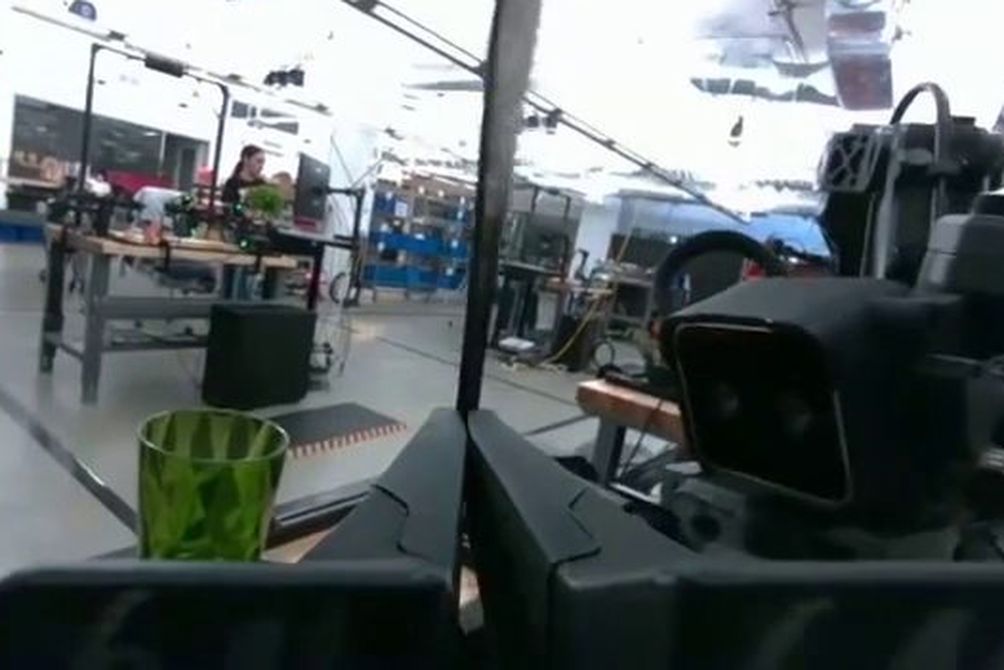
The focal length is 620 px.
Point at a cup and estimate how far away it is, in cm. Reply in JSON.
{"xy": [226, 497], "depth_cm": 34.5}
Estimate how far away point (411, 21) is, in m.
5.281
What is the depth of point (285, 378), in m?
3.771
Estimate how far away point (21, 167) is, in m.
5.055
